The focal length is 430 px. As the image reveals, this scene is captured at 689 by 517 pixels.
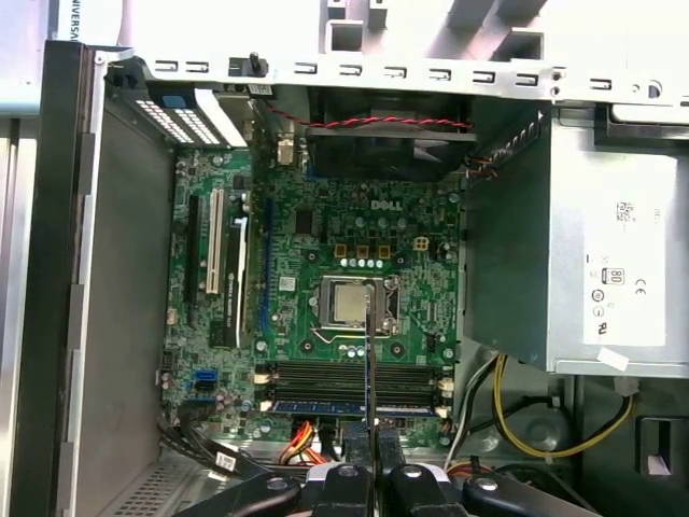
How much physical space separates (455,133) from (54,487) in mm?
266

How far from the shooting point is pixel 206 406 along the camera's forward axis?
0.33 m

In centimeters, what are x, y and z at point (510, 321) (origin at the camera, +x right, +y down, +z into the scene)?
(10.6, 3.7, 26.8)

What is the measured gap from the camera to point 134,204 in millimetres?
302

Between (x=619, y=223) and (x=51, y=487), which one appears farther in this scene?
(x=619, y=223)

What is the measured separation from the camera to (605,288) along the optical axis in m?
0.22

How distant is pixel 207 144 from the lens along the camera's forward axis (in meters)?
0.36

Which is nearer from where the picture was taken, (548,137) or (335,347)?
(548,137)

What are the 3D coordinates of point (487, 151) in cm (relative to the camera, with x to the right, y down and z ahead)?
(10.8, -8.3, 31.7)

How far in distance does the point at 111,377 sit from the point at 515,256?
272 millimetres

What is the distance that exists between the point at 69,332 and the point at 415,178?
23.0 centimetres

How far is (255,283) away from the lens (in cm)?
31.0

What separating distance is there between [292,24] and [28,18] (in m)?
0.22

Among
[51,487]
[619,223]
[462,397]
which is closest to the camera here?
[51,487]

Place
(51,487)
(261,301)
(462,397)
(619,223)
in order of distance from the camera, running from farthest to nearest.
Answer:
(462,397) → (261,301) → (619,223) → (51,487)

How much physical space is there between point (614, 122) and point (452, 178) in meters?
0.15

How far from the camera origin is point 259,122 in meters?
0.30

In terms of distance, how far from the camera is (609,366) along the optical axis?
0.716ft

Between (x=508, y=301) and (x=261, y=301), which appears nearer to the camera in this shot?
(x=508, y=301)

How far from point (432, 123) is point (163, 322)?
0.27 meters

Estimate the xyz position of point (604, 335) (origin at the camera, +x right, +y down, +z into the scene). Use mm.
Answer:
(136, 37, 219)

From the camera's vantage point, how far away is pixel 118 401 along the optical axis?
291mm

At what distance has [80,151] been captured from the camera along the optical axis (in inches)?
8.26
